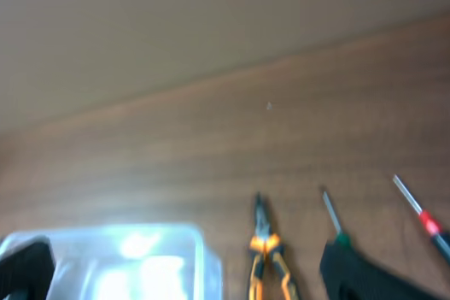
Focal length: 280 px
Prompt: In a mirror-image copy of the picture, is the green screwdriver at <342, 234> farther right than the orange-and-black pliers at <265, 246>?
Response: No

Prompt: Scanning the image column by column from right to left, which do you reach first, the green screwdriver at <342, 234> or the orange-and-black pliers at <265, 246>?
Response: The green screwdriver

